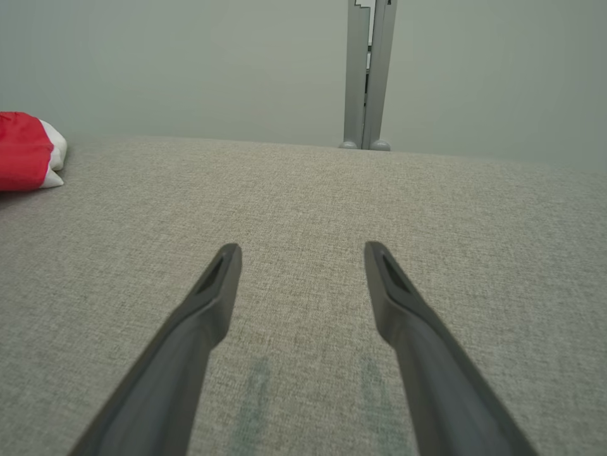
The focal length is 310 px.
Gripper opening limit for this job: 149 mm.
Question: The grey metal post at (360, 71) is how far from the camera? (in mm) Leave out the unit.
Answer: 501

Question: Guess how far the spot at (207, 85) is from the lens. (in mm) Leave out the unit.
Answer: 546

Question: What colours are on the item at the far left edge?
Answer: Red and white

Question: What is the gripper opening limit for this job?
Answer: The gripper opening limit is 149 mm.

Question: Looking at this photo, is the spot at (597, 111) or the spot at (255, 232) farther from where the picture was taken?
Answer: spot at (597, 111)

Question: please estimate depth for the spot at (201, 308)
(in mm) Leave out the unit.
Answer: 78

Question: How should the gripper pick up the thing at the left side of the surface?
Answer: Move left until it is fully in view, then close gently around it, since it looks soft.

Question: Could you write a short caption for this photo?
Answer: An open gripper hovers over a bare, speckled surface with a soft-looking item at the left edge.

